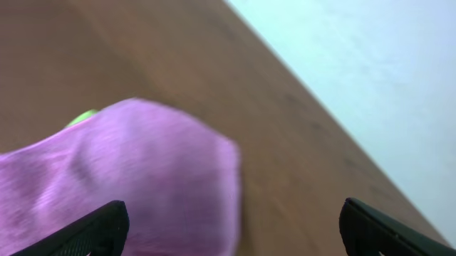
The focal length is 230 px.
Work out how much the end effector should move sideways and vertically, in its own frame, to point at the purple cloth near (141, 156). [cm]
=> Left 7.1 centimeters, down 3.0 centimeters
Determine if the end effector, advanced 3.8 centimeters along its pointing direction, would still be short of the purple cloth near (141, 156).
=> Yes
